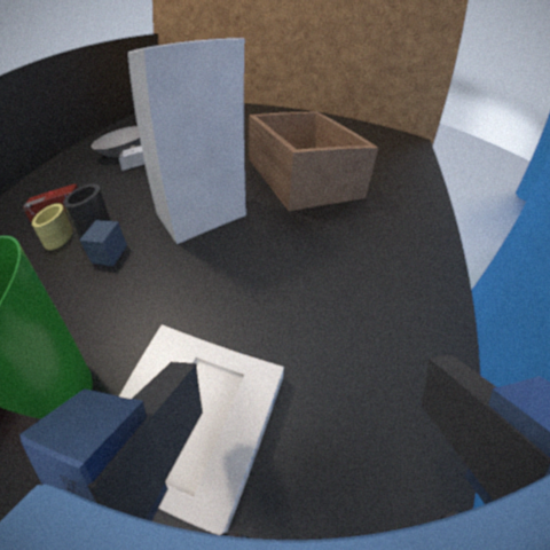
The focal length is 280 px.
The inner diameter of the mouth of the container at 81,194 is 3.3 centimetres.
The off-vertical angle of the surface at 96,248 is 1°.
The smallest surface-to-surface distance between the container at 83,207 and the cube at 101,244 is 1.0 centimetres.
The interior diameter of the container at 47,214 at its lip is 3.3 centimetres.
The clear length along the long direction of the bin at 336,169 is 13.0 centimetres.
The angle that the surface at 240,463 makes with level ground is 0°.
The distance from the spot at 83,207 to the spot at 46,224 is 5.6 centimetres.
